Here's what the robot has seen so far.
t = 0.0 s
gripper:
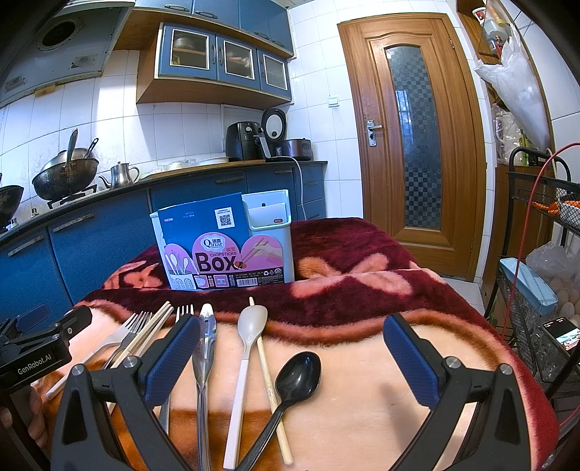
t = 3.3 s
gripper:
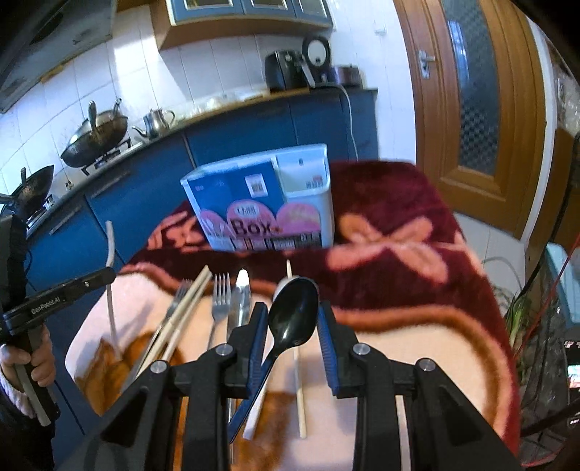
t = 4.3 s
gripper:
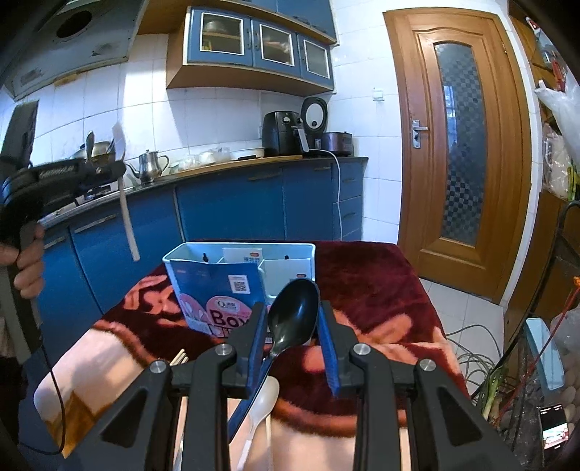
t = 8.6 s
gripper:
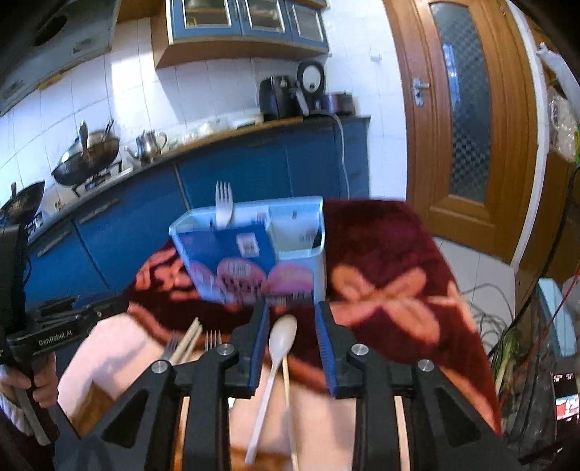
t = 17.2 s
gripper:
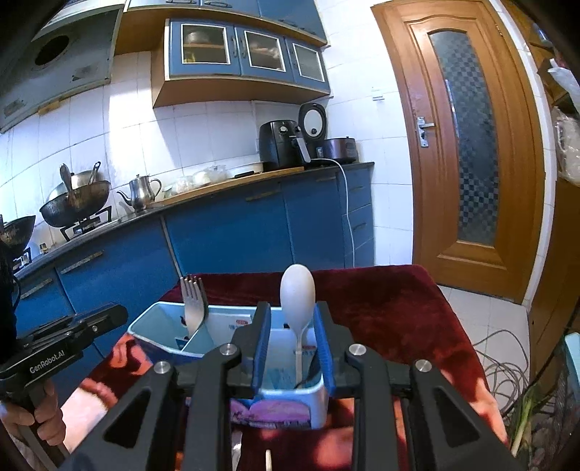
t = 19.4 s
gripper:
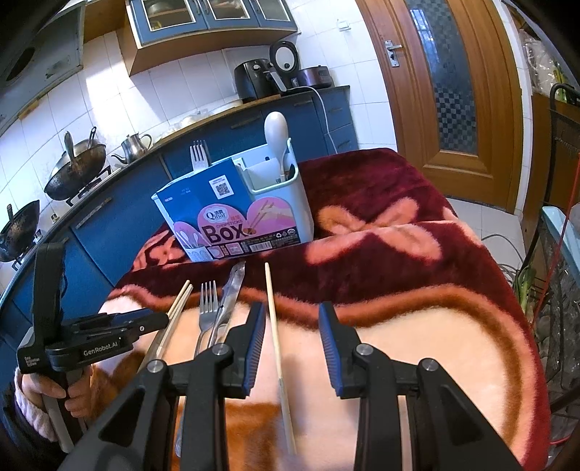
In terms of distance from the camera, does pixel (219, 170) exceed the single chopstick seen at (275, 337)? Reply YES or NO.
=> YES
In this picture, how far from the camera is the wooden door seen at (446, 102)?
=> Estimated at 798 mm.
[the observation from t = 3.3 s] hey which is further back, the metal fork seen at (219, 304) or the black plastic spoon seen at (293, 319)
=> The metal fork.
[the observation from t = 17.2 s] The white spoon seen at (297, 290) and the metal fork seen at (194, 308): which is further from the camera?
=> That's the metal fork.
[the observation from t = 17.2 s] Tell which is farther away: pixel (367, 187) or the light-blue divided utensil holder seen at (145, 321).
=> Pixel (367, 187).
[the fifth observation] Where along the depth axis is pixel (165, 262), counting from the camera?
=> About 592 mm from the camera.
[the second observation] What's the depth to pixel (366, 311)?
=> Roughly 191 mm.
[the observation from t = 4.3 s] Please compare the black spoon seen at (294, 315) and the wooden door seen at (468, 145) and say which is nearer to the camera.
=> It's the black spoon.
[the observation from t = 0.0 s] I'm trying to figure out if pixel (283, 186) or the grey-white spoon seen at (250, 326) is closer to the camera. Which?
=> The grey-white spoon seen at (250, 326), by the look of it.
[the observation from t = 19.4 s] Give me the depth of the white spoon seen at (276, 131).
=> Roughly 229 mm from the viewpoint.
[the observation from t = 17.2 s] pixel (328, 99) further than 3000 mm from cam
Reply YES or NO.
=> NO
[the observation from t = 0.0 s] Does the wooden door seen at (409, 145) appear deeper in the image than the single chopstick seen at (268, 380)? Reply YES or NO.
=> YES
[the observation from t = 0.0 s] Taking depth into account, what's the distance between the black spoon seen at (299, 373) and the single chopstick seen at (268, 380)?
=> 26 mm or so.
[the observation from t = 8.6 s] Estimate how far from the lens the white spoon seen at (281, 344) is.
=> 215 mm, roughly.
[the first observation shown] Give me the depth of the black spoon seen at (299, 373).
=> I'd estimate 131 mm.
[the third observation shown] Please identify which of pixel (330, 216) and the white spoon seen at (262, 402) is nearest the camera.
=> The white spoon seen at (262, 402).
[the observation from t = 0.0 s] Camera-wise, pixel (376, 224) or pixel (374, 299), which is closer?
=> That would be pixel (374, 299).
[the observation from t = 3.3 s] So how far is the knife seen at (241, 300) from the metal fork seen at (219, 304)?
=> Roughly 27 mm in a straight line.
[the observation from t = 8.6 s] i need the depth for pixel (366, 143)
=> 1331 mm, roughly.
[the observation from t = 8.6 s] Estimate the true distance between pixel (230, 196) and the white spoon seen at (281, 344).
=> Close to 187 mm.
